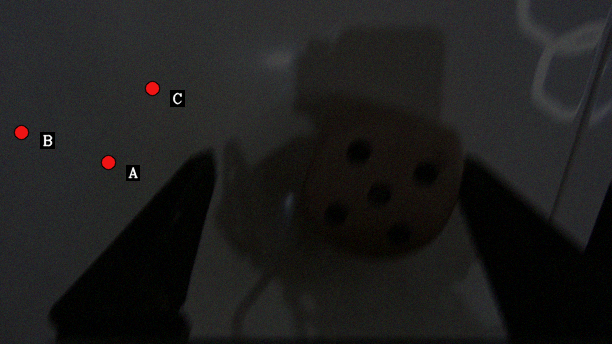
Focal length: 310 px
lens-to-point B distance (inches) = 7
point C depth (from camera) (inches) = 6
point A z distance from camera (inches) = 7
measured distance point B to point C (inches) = 3
